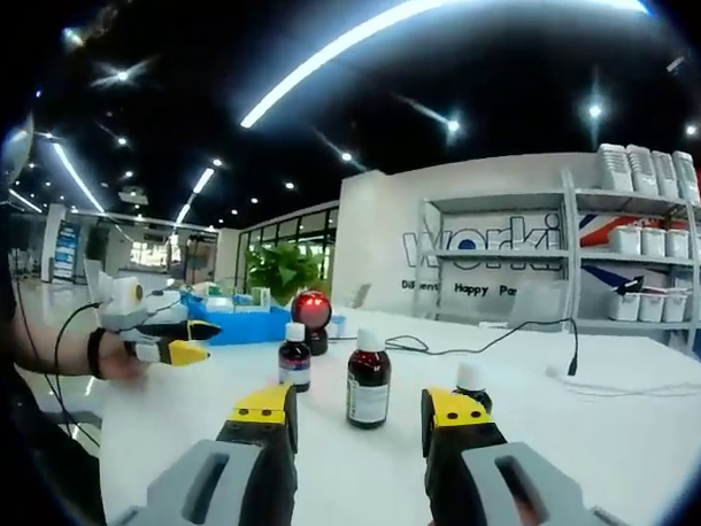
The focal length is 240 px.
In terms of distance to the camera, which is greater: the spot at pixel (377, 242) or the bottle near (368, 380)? the spot at pixel (377, 242)
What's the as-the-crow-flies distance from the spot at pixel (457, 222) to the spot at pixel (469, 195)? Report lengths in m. 0.57 m
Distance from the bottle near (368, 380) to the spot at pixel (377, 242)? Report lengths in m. 3.12 m
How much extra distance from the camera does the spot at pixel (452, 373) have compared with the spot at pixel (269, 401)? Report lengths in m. 0.32 m
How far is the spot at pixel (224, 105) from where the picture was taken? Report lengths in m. 2.14 m
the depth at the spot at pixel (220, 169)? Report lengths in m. 3.75 m
